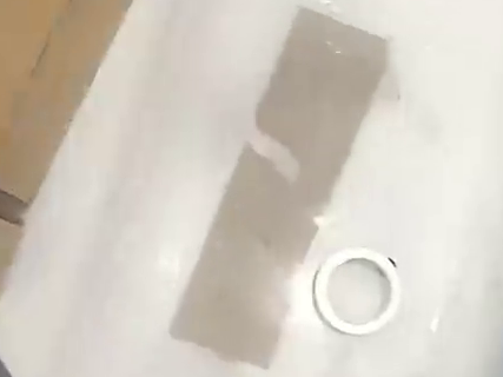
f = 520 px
The physical width of the brown card strip comes out to 6.4 centimeters.
The longest side of the brown card strip is approximately 23.9 centimeters.
The camera is separated from the brown card strip by 35.9 centimeters.
